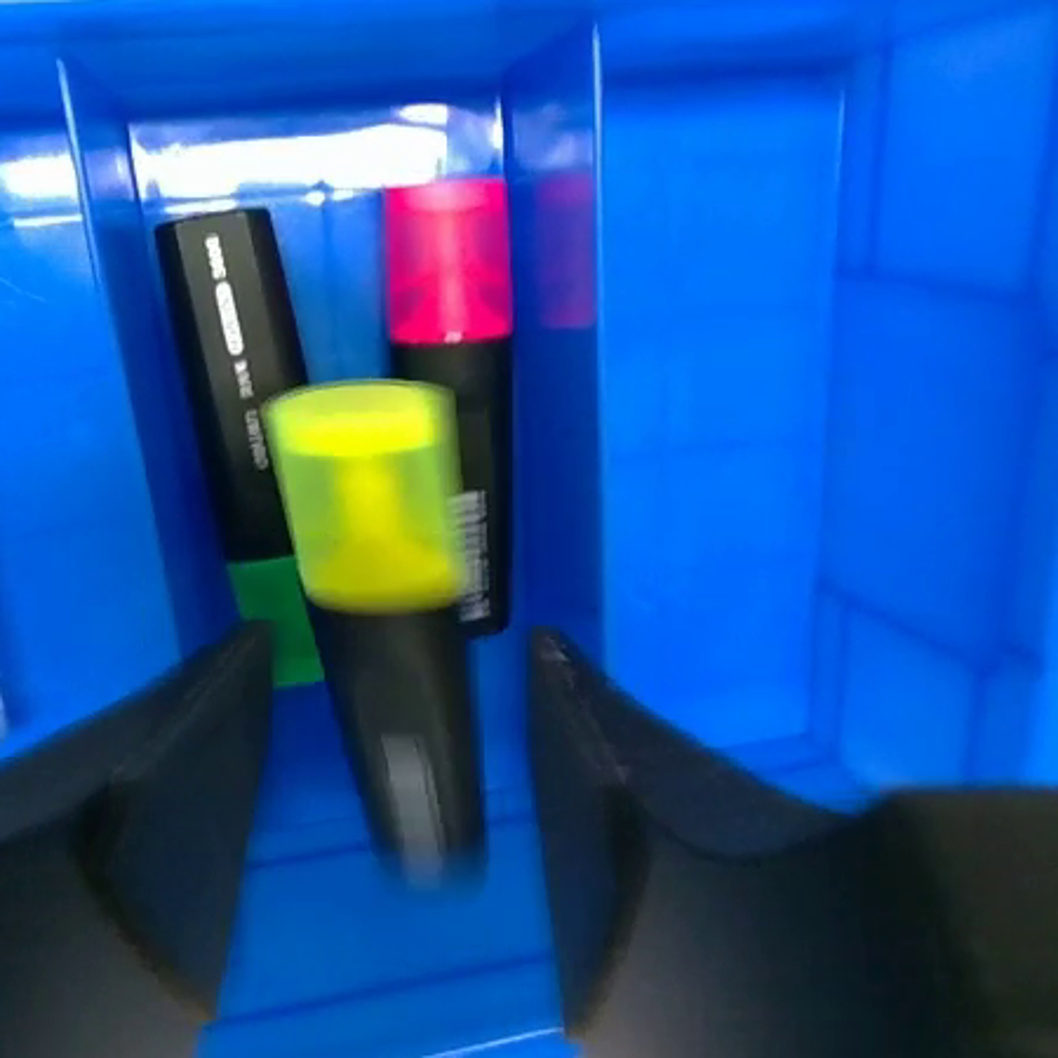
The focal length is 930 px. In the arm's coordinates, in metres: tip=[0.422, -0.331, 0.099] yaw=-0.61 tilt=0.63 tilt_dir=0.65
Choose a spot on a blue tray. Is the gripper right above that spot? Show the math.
Blue tray: at (847, 215)
Where the gripper would land: (383, 618)
Error right in the picture ≈ 0.121 m
Error up in the picture ≈ 0.071 m
Picture right, in the arm's axes = (cos(yaw), sin(yaw)) = (cos(-0.61), sin(-0.61)) = (0.820, -0.573)
Picture up, in the arm's axes = (-sin(yaw), cos(yaw)) = (0.573, 0.820)
Move = error right * picture right + error up * picture up = 0.121 * (0.820, -0.573) + 0.071 * (0.573, 0.820) = (0.140, -0.011) m
New position = tip + move = (0.422, -0.331) + (0.140, -0.011) = (0.562, -0.342) m
Distance to move = sqrt(0.140^2 + (-0.011)^2) = 0.140 m
Lined up (within 0.02 m)? 0.140 >= 0.02, so no
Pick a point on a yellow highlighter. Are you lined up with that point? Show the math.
Yellow highlighter: at (365, 450)
Where the gripper would land: (383, 618)
Error right in the picture ≈ -0.003 m
Error up in the picture ≈ 0.030 m
Picture right, in the arm's axes = (cos(yaw), sin(yaw)) = (cos(-0.61), sin(-0.61)) = (0.820, -0.573)
Picture up, in the arm's axes = (-sin(yaw), cos(yaw)) = (0.573, 0.820)
Move = error right * picture right + error up * picture up = -0.003 * (0.820, -0.573) + 0.030 * (0.573, 0.820) = (0.015, 0.026) m
New position = tip + move = (0.422, -0.331) + (0.015, 0.026) = (0.437, -0.305) m
Distance to move = sqrt(0.015^2 + 0.026^2) = 0.030 m
Lined up (within 0.02 m)? 0.030 >= 0.02, so no
